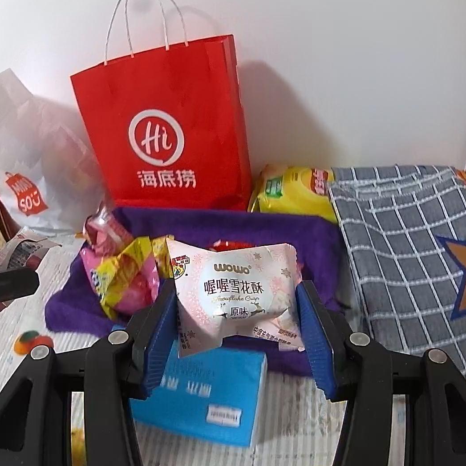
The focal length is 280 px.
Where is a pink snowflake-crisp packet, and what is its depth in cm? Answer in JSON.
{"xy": [242, 291], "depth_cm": 10.2}
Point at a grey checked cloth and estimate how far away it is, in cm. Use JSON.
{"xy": [393, 212], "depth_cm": 35.8}
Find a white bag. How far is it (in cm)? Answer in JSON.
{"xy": [42, 171], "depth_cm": 34.5}
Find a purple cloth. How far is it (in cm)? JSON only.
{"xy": [74, 307], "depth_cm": 28.1}
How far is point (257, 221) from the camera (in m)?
0.390
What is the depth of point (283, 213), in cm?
39.5
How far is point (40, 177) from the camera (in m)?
0.349
